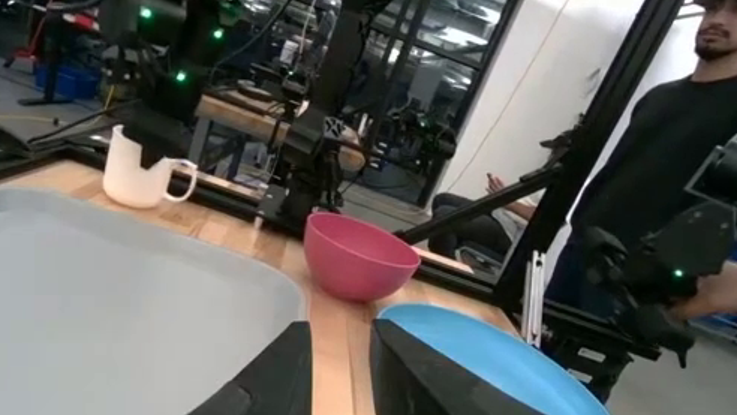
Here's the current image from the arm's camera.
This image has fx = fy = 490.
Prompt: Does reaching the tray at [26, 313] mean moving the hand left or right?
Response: left

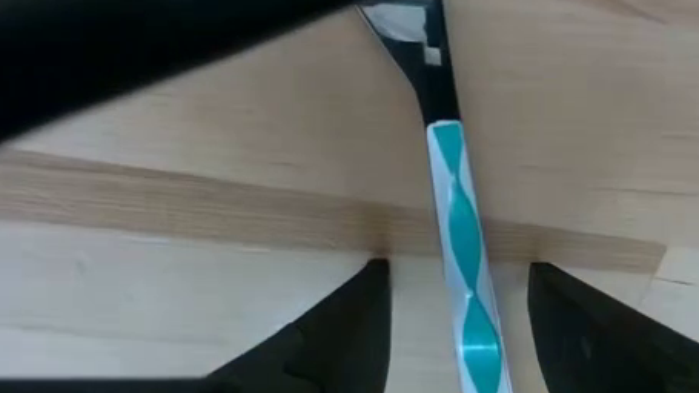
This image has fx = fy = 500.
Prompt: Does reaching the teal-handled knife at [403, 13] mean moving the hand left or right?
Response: left

